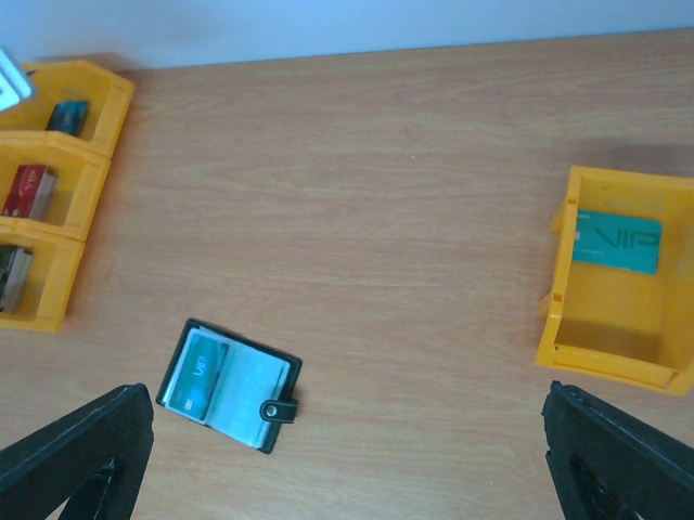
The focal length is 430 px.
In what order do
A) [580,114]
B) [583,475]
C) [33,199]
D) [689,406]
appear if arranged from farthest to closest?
[33,199]
[580,114]
[689,406]
[583,475]

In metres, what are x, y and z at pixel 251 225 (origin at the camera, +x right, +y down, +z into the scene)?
(-0.116, -0.039, 0.535)

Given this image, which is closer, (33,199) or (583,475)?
(583,475)

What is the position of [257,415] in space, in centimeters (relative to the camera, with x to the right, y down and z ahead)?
(-9.3, 17.1, 45.8)

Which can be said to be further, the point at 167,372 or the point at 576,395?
the point at 167,372

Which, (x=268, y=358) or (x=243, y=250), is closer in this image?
(x=268, y=358)

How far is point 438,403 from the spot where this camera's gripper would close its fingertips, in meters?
0.365

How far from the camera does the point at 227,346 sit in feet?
1.594

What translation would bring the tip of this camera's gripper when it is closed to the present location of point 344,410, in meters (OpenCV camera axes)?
(0.000, 0.128, 0.353)

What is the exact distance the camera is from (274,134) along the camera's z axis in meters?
0.563

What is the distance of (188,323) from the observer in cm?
51.6

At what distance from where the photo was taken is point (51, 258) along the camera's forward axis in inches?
23.29

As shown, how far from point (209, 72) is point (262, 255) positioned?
0.995 ft

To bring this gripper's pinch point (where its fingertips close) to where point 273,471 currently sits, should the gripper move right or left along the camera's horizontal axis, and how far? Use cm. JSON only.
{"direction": "left", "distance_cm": 7.5}

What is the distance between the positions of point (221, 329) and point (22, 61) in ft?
1.847

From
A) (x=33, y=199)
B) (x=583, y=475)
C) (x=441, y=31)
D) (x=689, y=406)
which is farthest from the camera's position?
(x=33, y=199)

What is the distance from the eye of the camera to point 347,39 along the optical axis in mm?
547

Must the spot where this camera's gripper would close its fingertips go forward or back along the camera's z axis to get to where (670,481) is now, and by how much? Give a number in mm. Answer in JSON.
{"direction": "back", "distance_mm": 37}

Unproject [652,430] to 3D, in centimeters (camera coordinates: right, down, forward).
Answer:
(5.0, 2.8, 6.9)

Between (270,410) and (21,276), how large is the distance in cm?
42.4

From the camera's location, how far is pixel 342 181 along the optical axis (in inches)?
20.54

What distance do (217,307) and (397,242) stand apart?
0.753ft

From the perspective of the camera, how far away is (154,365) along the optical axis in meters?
0.515

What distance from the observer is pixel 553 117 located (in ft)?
1.577

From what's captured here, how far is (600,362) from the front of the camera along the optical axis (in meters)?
0.370

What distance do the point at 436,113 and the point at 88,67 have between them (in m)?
0.476

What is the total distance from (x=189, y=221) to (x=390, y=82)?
31.7 cm
